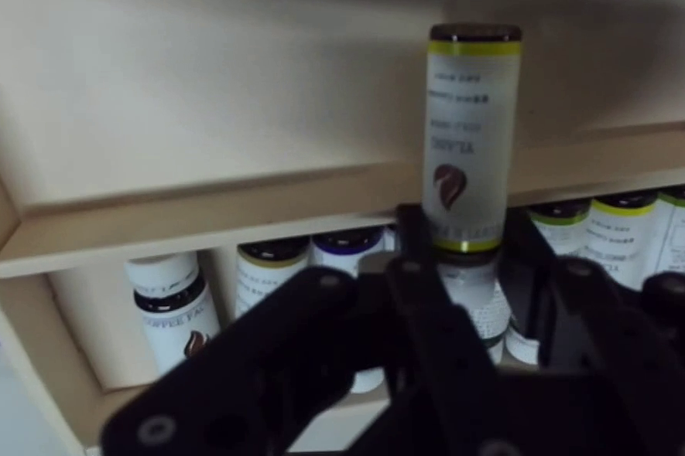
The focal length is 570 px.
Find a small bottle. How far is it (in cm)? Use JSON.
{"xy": [174, 300], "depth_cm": 18.8}
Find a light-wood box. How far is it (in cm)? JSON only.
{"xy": [143, 95], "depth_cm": 16.9}
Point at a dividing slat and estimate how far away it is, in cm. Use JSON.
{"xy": [649, 157], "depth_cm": 19.1}
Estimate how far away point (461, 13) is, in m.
0.17
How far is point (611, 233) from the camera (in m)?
0.20
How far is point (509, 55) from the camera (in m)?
0.14
